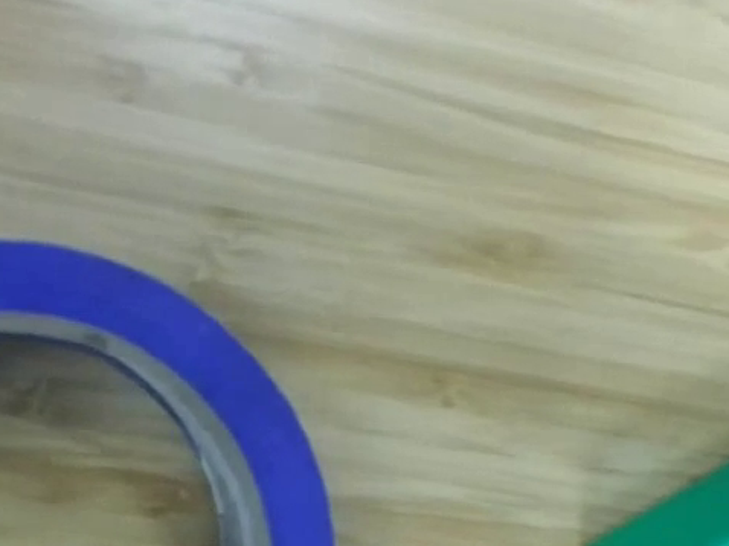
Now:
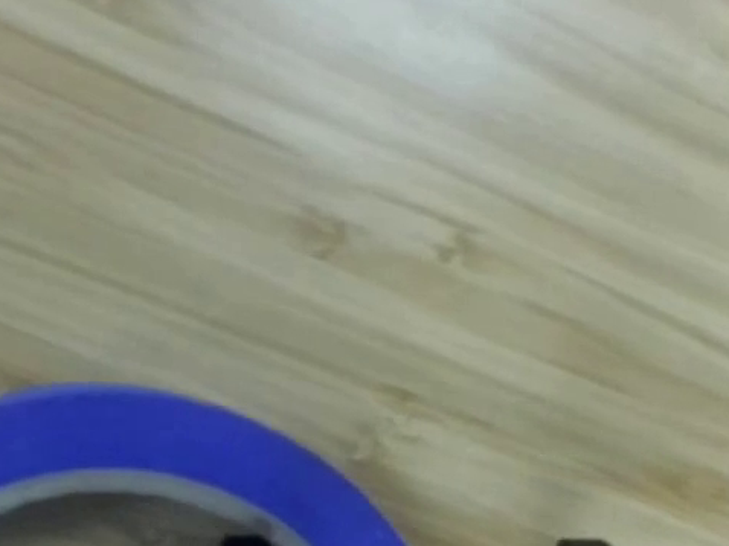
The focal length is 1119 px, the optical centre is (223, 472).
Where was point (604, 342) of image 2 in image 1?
[398, 132]
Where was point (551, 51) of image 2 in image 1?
out of view
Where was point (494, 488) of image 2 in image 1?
[328, 284]
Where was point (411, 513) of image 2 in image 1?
[257, 320]
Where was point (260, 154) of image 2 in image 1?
[46, 15]
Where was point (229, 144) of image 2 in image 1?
[15, 10]
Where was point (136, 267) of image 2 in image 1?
out of view
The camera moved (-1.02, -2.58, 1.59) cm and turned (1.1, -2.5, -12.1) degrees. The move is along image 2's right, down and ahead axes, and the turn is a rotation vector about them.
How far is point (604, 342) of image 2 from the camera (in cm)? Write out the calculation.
In image 1: (398, 132)
Lens distortion: small
Without the rotation = (398, 132) rotated by (-1.1, 2.5, 12.1) degrees = (513, 202)
Disparity in y = 202 - 342 = -140 px
Pixels from centre = 202 - 472 = -270 px
Depth = (focal length * move down - pixels from centre * move ahead) / disparity = (1119 * (-2.58) - (-270) * 1.59) / (-140) = (-2887.02 - (-429.3)) / (-140) = -2457.72 / (-140) = 17.6 cm
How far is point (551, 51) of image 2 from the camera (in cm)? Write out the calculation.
In image 1: out of view, so can't triangulate
Depth ≈ 16.7 cm
